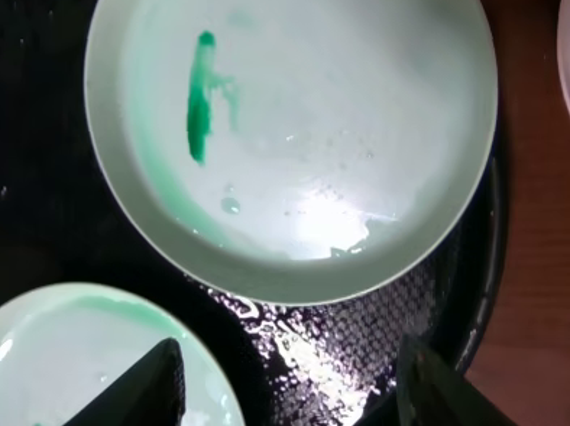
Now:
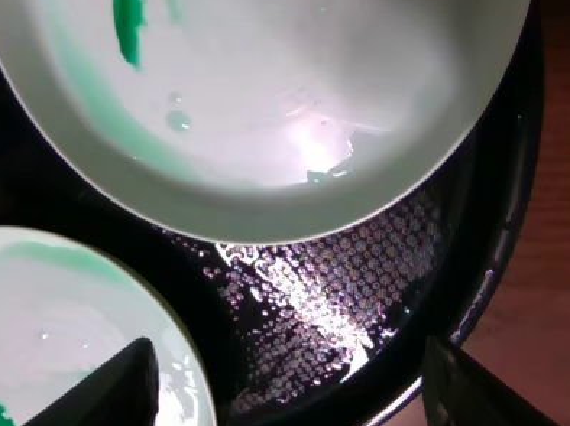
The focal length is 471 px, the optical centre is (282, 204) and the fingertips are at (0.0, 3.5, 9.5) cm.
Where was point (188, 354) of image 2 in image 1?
[225, 395]
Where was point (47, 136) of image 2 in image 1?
[126, 211]
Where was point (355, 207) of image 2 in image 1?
[369, 276]
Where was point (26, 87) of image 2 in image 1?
[114, 174]
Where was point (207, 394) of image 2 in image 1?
out of view
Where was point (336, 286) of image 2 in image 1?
[351, 341]
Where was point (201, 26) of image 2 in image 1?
[254, 136]
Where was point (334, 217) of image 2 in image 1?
[352, 284]
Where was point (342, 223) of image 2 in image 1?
[358, 289]
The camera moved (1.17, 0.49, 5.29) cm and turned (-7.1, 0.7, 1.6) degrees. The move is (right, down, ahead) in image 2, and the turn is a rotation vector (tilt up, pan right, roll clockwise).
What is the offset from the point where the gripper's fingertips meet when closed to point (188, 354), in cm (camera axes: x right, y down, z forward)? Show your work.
Match in image 1: (225, 395)
Lens distortion: small
Without the rotation = (225, 395) rotated by (7.1, -0.7, -1.6) degrees = (226, 332)
Shift in x = 226 - 188 = 38 px
Pixels from centre = 226 - 282 = -56 px
Depth = (focal length * move right - pixels from centre * move ahead) / shift = (471 * 1.17 - (-56) * 5.29) / 38 = (551.07 - (-296.24)) / 38 = 847.31 / 38 = 22.3 cm
Right of the camera = (x - centre x) * depth / focal length = (188 - 282) * 22.3 / 471 = -4.5 cm
Down from the camera = (y - centre y) * depth / focal length = (354 - 204) * 22.3 / 471 = 7.1 cm
Offset = (right, down, depth) - fingertips = (-4.5, 7.1, 22.3) - (0.0, 3.5, 9.5) = (-4.5, 3.6, 12.8) cm
Between the fingers? no
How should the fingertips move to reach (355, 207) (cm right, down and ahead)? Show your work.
Match in image 1: (369, 276)
Lens distortion: small
Without the rotation = (369, 276) rotated by (7.1, -0.7, -1.6) degrees = (363, 215)
Shift in x = 363 - 355 = 8 px, too small to triangulate
Depth ~ 16.9 cm
Right of the camera = (x - centre x) * depth / focal length = (355 - 282) * 16.9 / 471 = 2.6 cm
Down from the camera = (y - centre y) * depth / focal length = (207 - 204) * 16.9 / 471 = 0.1 cm
Offset = (right, down, depth) - fingertips = (2.6, 0.1, 16.9) - (0.0, 3.5, 9.5) = (2.6, -3.4, 7.4) cm
Between the fingers? no
